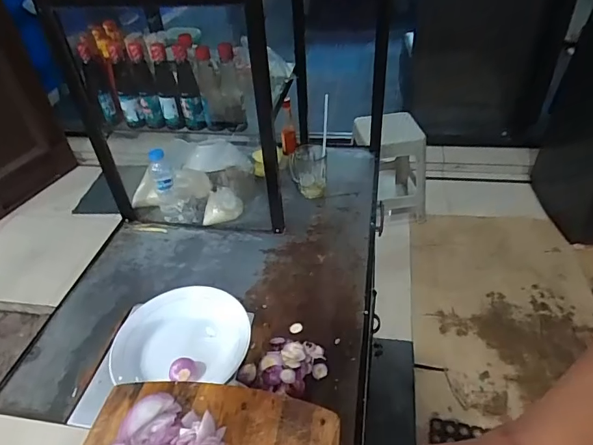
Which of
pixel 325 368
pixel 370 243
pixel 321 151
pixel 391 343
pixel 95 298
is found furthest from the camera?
pixel 391 343

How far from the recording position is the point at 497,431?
12.74 inches

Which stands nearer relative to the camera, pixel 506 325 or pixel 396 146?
pixel 506 325

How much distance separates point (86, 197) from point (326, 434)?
7.981ft

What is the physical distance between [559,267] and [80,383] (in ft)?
6.505

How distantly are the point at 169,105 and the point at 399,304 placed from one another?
1.368 metres

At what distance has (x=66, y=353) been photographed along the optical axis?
0.758m

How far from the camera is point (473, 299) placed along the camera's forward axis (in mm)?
1845

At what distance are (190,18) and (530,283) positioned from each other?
1733 mm

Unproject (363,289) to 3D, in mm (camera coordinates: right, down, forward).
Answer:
(129, 130, 833)

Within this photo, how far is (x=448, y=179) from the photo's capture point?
2581 mm

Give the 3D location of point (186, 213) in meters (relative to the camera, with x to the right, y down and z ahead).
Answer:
(-0.256, -0.022, 1.005)

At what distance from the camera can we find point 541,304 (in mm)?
1807

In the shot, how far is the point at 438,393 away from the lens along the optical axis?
152.2 cm

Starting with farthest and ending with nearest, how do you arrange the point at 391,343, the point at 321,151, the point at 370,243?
the point at 391,343
the point at 321,151
the point at 370,243

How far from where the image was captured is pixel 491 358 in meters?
1.618

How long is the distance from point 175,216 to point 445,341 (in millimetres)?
1205

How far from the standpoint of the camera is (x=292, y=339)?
753 mm

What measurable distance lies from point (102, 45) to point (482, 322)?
1.641 meters

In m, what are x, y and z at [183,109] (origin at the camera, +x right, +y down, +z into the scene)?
(-0.212, -0.211, 0.806)

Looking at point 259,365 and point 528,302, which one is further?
point 528,302

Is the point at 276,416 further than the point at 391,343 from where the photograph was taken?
No

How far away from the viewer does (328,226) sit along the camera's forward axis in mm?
989
